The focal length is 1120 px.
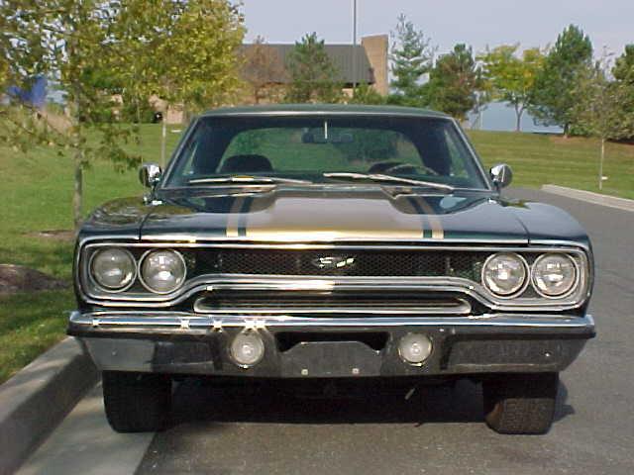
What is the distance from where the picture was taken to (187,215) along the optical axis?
15.6 feet

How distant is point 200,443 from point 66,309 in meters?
3.05

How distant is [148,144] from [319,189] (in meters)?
47.9

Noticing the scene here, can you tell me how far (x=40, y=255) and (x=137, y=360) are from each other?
6989 millimetres

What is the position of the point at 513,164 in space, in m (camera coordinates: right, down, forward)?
(9.77, -3.62, 55.75)

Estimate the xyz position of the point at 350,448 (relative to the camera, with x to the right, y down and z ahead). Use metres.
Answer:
(0.15, 0.93, 4.95)

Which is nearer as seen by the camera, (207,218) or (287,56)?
(207,218)

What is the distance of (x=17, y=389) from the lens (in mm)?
5125

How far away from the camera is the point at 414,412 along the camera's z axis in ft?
18.5

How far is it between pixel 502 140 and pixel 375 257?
227ft

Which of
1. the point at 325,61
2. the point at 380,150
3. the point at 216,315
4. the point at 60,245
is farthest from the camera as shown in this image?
the point at 325,61

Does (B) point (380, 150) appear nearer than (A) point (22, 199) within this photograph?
Yes

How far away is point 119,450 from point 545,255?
200 cm

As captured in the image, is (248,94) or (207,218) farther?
(248,94)

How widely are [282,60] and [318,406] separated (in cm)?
7200

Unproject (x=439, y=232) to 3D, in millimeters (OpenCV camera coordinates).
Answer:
(489, -22, 4484)

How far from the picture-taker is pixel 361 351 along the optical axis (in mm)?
4426

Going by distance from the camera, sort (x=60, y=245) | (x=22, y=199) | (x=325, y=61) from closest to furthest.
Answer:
1. (x=60, y=245)
2. (x=22, y=199)
3. (x=325, y=61)

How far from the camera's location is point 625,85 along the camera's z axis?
4119cm

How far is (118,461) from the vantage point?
470 centimetres

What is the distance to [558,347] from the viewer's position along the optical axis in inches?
178

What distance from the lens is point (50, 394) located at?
5.34 m

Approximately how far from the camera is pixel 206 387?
20.2 ft
